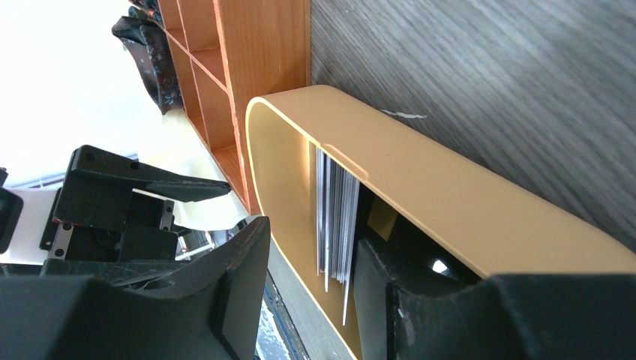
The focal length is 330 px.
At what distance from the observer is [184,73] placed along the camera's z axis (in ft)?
1.031

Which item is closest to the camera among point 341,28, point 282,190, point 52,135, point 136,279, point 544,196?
point 544,196

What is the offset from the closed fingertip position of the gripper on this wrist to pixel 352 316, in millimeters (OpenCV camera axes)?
(22, 48, 12)

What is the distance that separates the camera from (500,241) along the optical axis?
75 mm

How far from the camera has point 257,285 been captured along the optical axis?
11.1 centimetres

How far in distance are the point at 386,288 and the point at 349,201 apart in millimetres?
65

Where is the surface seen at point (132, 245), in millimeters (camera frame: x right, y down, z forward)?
(-156, 53, 277)

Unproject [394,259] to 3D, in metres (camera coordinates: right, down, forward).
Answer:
(0.023, 0.021, 0.091)

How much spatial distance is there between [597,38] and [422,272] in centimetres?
6.7

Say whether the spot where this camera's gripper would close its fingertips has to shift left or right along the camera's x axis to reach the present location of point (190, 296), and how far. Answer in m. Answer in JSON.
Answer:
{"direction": "left", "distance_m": 0.018}

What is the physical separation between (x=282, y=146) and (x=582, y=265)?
6.11 inches

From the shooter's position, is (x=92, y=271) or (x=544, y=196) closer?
(x=544, y=196)

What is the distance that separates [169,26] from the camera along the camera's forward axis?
0.920 feet

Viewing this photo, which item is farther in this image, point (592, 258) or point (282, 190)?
point (282, 190)

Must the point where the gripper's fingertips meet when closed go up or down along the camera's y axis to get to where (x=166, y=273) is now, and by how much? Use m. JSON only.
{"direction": "down", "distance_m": 0.049}

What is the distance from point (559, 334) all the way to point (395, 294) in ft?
0.121

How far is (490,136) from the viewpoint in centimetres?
10.4

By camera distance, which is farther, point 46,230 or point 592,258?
point 46,230

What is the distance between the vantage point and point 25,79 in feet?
1.770

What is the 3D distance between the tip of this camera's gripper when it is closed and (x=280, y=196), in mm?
69

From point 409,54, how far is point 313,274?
12.4 cm

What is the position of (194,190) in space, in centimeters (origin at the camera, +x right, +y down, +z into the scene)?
(-10.3, 0.6, 27.9)

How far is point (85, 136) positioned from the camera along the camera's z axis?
693 millimetres

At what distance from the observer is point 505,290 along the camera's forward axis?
0.033 m

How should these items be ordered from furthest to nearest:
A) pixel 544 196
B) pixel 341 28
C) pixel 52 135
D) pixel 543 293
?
1. pixel 52 135
2. pixel 341 28
3. pixel 544 196
4. pixel 543 293

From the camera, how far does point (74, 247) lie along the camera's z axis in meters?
0.252

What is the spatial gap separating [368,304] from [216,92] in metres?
0.216
